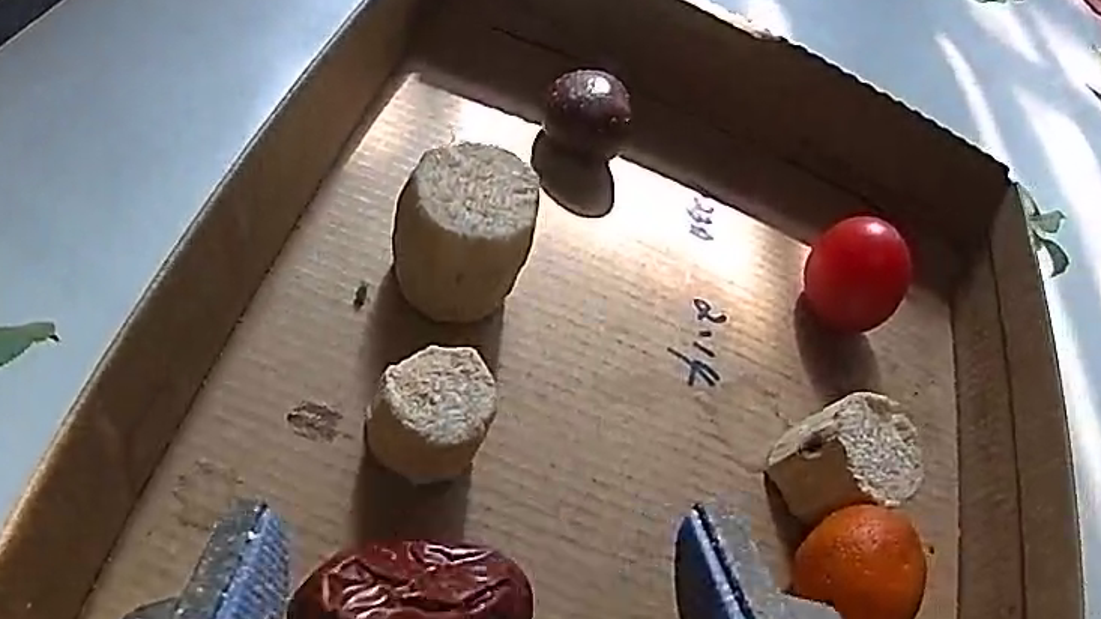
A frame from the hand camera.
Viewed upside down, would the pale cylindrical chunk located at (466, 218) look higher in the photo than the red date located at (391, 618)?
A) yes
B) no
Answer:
B)
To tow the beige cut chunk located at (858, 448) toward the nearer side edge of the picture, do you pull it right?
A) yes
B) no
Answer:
A)
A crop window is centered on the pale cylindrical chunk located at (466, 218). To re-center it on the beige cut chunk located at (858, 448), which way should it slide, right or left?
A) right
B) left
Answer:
A)
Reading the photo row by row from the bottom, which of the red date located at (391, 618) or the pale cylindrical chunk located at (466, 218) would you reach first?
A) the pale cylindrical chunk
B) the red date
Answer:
B)
